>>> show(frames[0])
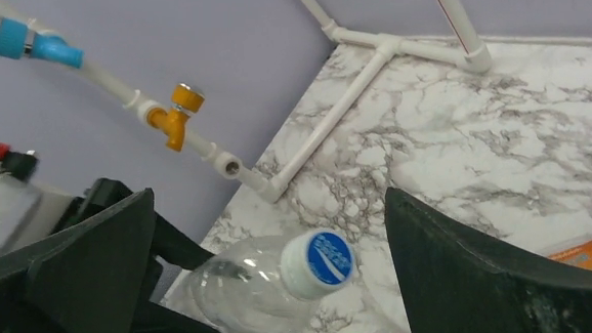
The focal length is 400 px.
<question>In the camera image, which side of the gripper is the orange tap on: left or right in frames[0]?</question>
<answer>left</answer>
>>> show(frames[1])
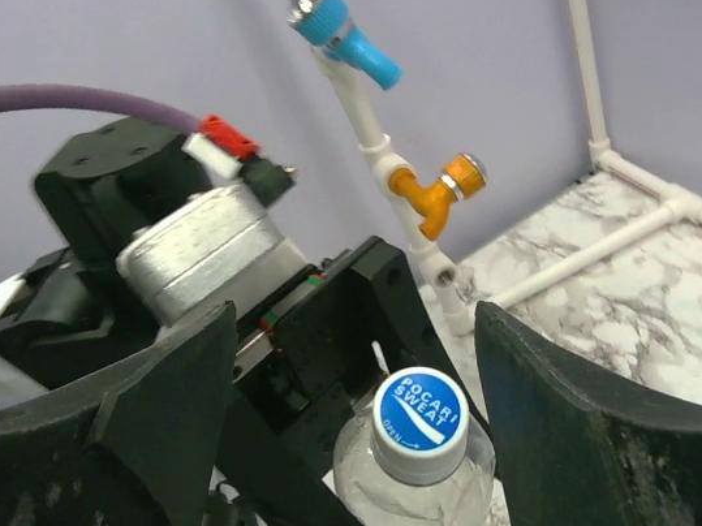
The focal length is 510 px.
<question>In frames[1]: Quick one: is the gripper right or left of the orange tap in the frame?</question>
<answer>left</answer>
